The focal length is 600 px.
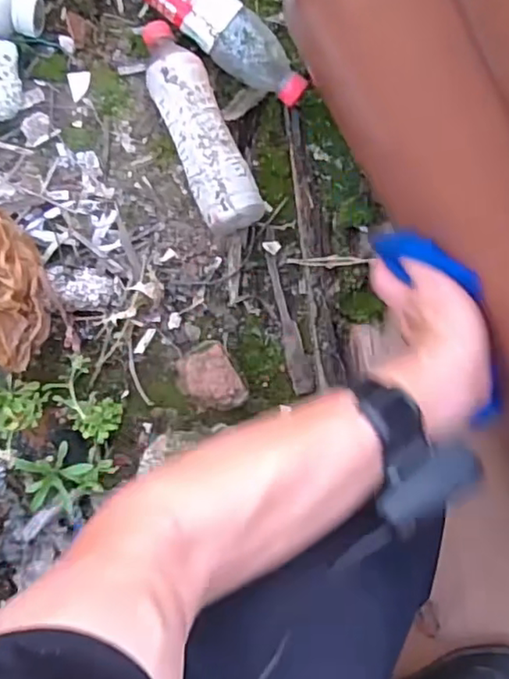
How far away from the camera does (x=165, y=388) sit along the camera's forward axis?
0.688 m

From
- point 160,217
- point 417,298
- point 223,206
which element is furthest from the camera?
point 160,217

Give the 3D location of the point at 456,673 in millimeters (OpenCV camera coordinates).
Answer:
(239, 396, 705)

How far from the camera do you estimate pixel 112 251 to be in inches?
25.80

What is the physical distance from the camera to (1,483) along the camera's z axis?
633 millimetres

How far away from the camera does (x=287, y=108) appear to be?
2.236ft

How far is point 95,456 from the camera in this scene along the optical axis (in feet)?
2.156

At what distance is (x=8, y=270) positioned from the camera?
0.567m

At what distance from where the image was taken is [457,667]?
2.358 ft

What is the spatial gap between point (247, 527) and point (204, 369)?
324mm

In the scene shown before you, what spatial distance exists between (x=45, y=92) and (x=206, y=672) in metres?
0.581

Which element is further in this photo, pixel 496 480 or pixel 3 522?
pixel 496 480

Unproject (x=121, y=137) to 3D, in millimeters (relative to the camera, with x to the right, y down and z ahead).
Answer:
(-147, -224, 675)

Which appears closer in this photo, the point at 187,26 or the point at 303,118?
the point at 187,26

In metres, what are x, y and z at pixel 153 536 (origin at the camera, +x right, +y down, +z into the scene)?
(-0.050, 0.097, 0.299)

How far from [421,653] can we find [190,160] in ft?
2.116

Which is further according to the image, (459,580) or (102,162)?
(459,580)

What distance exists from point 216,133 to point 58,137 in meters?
0.169

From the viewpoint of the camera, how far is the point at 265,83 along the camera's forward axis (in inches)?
26.16

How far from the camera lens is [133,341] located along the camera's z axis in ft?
2.217

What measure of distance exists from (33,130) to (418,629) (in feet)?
2.401

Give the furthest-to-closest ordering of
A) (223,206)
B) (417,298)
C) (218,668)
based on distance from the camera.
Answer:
(223,206)
(417,298)
(218,668)

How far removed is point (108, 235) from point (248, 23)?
26.8cm
